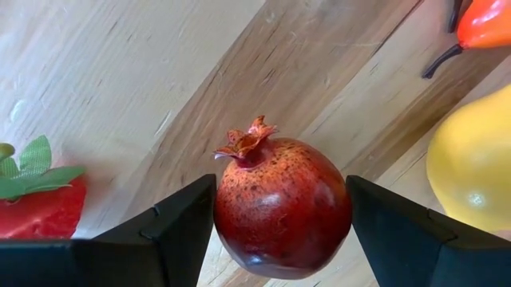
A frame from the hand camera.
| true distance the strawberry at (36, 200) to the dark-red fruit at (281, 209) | 8.4 cm |
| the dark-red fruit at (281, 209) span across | 4.4 cm |
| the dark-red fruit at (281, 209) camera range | 7.4 cm |
